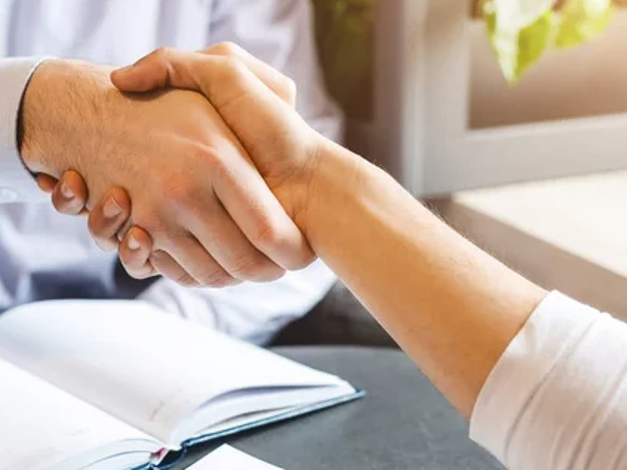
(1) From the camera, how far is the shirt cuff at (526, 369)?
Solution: 76.2 centimeters.
